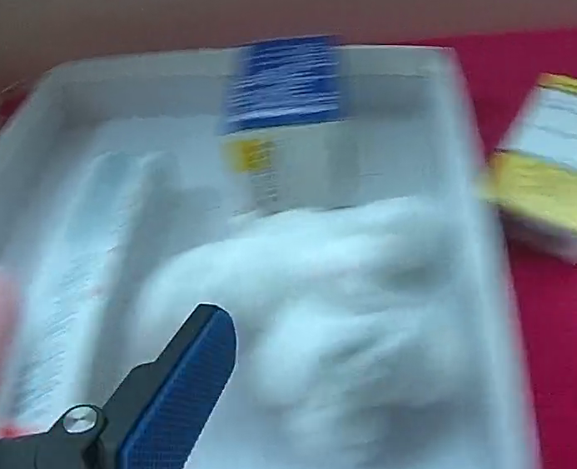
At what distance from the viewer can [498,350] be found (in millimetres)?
151

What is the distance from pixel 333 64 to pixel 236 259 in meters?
0.117

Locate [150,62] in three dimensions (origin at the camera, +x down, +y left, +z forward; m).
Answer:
(-0.100, 0.089, 0.296)

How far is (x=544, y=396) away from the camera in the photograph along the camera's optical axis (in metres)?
0.171

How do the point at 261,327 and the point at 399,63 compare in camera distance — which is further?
the point at 399,63

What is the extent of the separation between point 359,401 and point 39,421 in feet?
0.389

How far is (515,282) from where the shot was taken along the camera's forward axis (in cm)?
20.6

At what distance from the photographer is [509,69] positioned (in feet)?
1.011

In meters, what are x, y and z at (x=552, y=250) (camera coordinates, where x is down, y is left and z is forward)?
(0.009, -0.115, 0.205)

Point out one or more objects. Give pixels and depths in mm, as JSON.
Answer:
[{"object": "white plush", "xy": [340, 271], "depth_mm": 150}, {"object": "blue-and-white box", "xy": [286, 121], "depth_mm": 215}, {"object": "yellow-and-white box", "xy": [564, 162], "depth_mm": 213}, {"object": "white bin", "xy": [411, 138], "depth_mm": 271}]

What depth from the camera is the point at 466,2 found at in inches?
12.83

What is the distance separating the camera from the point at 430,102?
277 millimetres

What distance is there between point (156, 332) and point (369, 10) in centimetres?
27.4

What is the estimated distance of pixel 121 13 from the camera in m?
0.337

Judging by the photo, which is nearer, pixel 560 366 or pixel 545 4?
pixel 560 366

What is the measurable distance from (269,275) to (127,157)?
0.397ft

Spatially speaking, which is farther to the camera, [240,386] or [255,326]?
[240,386]

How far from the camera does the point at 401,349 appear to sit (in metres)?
0.144
